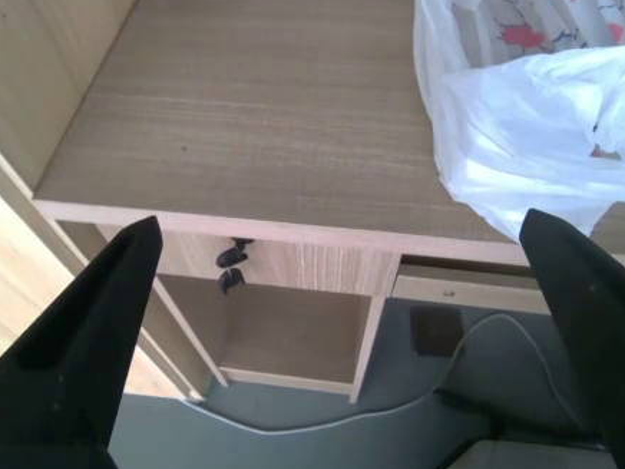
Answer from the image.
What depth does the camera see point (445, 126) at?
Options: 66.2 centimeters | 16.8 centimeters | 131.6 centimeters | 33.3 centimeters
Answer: 33.3 centimeters
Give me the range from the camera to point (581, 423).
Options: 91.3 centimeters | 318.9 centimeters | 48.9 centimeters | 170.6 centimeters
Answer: 91.3 centimeters
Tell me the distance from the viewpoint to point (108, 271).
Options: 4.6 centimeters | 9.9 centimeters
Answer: 9.9 centimeters
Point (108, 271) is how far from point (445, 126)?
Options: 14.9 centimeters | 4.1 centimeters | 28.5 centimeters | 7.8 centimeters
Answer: 28.5 centimeters
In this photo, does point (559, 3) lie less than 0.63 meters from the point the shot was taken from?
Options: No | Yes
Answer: Yes
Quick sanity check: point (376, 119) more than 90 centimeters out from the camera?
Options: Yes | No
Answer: No
